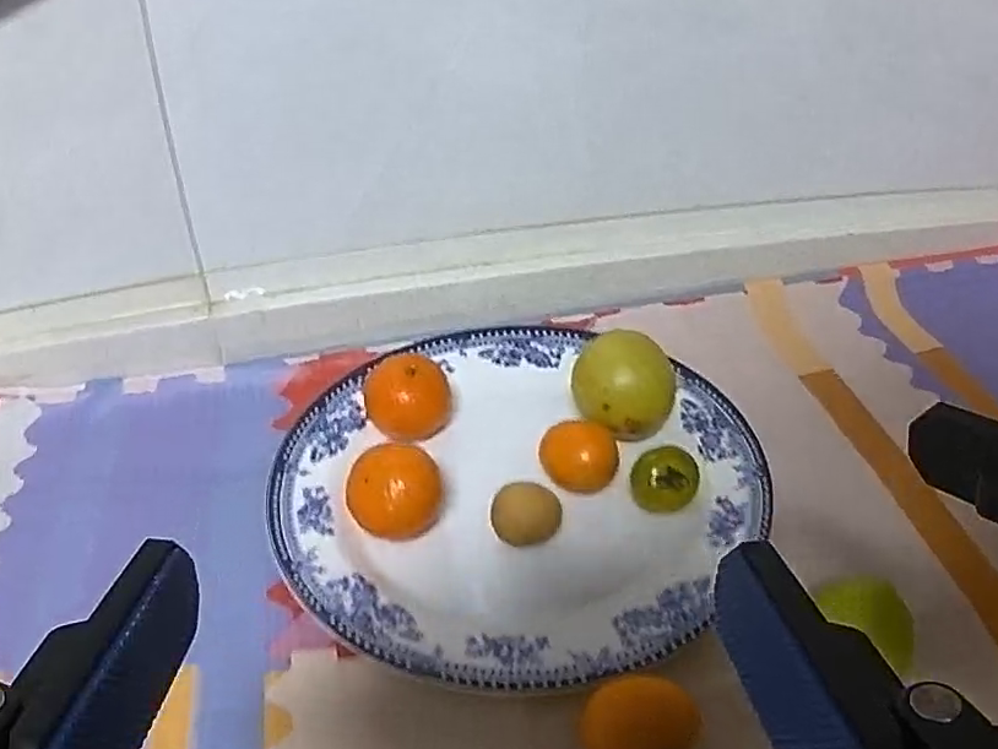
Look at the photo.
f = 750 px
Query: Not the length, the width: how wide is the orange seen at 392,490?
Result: 1.5 inches.
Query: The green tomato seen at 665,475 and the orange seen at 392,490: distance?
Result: 4.3 inches.
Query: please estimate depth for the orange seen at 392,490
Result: 11.5 inches.
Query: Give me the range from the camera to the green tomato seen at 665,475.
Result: 11.6 inches.
